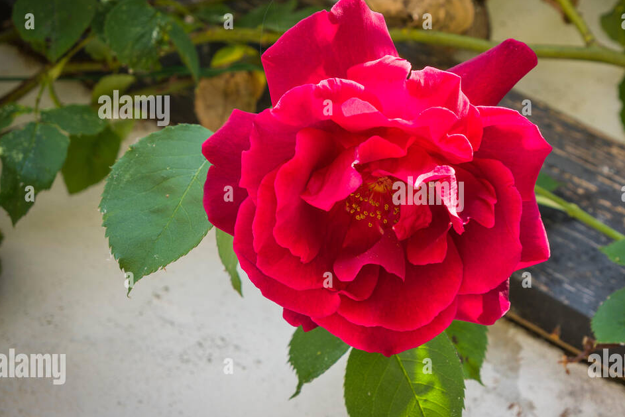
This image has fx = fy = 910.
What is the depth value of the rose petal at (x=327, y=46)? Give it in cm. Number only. 23.4
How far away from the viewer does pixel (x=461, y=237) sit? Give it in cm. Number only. 23.4
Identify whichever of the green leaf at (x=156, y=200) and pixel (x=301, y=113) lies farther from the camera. green leaf at (x=156, y=200)
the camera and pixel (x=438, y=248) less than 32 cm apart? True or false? True
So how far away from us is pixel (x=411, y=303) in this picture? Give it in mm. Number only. 228
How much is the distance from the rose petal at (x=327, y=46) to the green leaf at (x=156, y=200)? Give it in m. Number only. 0.066
